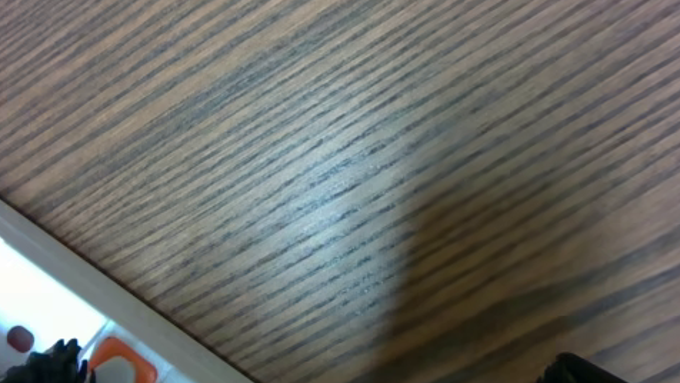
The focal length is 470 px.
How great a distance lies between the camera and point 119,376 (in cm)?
10.1

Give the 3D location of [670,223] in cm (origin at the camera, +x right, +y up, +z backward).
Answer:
(7.7, -0.8, -11.0)

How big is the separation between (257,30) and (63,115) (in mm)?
62

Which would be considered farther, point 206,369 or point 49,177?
point 49,177

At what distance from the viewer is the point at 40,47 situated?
13.5cm

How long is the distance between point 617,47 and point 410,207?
63 millimetres

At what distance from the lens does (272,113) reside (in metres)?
0.124

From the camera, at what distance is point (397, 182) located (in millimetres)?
119

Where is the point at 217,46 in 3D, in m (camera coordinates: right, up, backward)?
(-0.034, 0.040, -0.128)

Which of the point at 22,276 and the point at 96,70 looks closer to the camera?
the point at 22,276

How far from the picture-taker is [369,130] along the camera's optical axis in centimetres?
12.1

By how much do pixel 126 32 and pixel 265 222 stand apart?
69 millimetres

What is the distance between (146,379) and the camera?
101 millimetres

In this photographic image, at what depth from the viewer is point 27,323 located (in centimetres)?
10.4

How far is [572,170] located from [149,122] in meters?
0.111

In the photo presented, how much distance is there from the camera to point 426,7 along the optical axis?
12.1 cm

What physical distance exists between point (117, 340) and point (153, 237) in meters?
0.031

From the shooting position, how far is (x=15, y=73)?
13.6 cm

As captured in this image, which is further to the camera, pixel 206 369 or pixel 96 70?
pixel 96 70

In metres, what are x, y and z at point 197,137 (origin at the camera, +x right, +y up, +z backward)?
(-0.039, 0.015, -0.127)

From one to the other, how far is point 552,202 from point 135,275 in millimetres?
111
